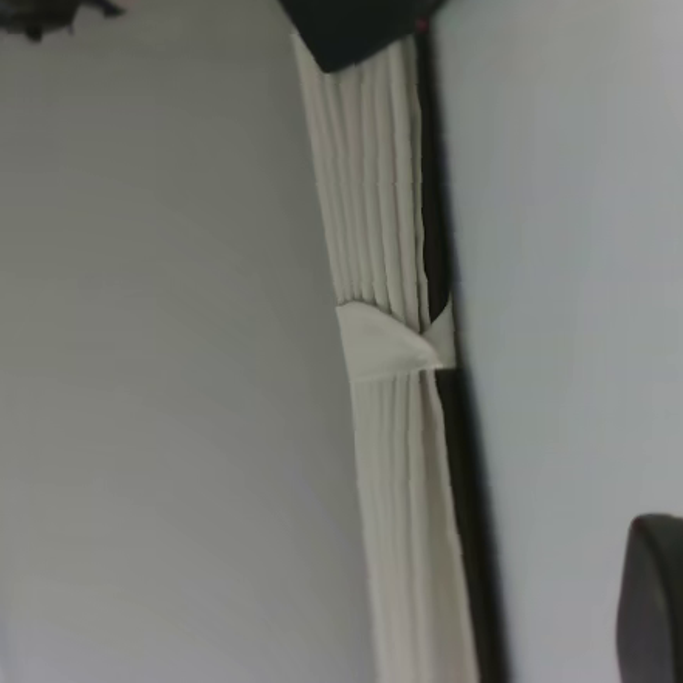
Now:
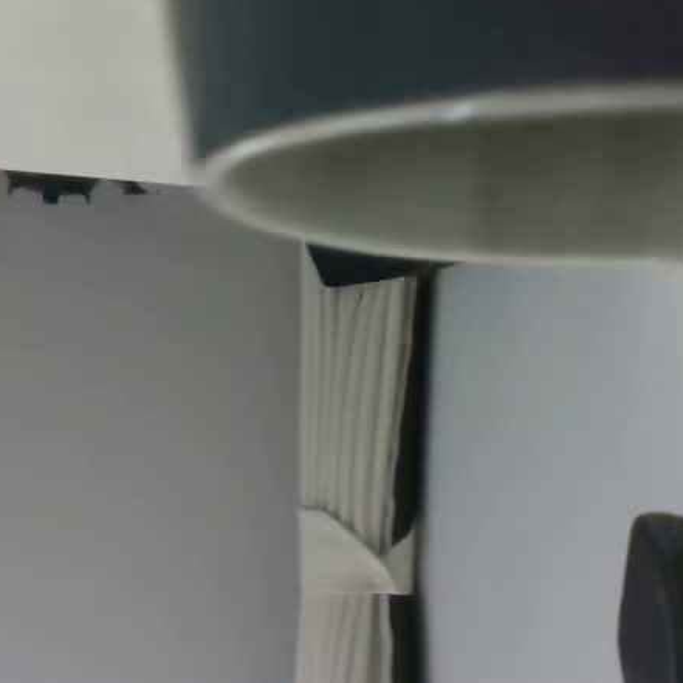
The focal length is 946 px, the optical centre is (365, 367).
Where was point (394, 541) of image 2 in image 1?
[432, 318]
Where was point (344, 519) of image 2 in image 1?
[381, 305]
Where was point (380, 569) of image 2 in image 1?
[422, 346]
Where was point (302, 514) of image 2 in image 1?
[340, 310]
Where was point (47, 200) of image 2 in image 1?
[31, 38]
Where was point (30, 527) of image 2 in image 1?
[82, 367]
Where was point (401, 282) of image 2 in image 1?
[399, 48]
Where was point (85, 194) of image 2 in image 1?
[68, 25]
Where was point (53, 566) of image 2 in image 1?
[111, 400]
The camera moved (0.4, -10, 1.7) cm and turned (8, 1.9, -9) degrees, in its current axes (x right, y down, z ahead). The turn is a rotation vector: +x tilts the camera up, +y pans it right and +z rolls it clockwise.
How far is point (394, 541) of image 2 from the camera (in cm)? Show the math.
Match in image 1: (432, 318)
Lens distortion: small
Corrected for the turn = (432, 318) rotated by (-8, -1.9, 9) degrees = (397, 458)
Disparity in y = 458 - 541 = -83 px
Pixels from centre = 458 - 367 = 91 px
Depth = (focal length * move down - pixels from centre * move ahead) / disparity = (946 * (-10) - 91 * 1.7) / (-83) = (-9460 - 154.7) / (-83) = -9614.7 / (-83) = 115.8 cm
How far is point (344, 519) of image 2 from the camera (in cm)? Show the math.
Match in image 1: (381, 305)
Lens distortion: small
Corrected for the turn = (381, 305) rotated by (-8, -1.9, 9) degrees = (349, 438)
Disparity in y = 438 - 519 = -81 px
Pixels from centre = 438 - 367 = 71 px
Depth = (focal length * move down - pixels from centre * move ahead) / disparity = (946 * (-10) - 71 * 1.7) / (-81) = (-9460 - 120.7) / (-81) = -9580.7 / (-81) = 118.3 cm
